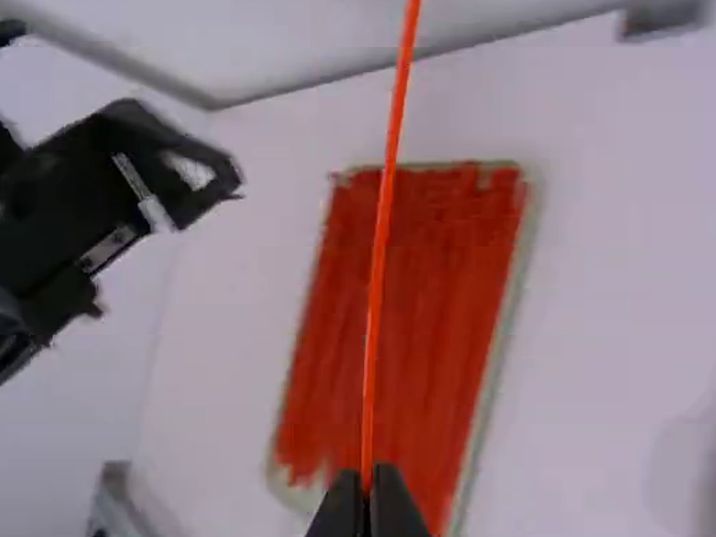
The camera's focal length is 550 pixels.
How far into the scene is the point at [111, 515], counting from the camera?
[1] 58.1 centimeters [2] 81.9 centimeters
[2] 81.9 centimeters
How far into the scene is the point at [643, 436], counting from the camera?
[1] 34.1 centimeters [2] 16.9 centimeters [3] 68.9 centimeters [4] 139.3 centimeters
[1] 34.1 centimeters
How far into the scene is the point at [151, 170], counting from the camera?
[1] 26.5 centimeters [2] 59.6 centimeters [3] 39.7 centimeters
[1] 26.5 centimeters
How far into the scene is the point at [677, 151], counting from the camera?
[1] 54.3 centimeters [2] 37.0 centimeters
[2] 37.0 centimeters
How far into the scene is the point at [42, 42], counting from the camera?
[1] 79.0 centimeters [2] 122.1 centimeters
[1] 79.0 centimeters
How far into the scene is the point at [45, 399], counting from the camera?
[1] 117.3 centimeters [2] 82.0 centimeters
[2] 82.0 centimeters
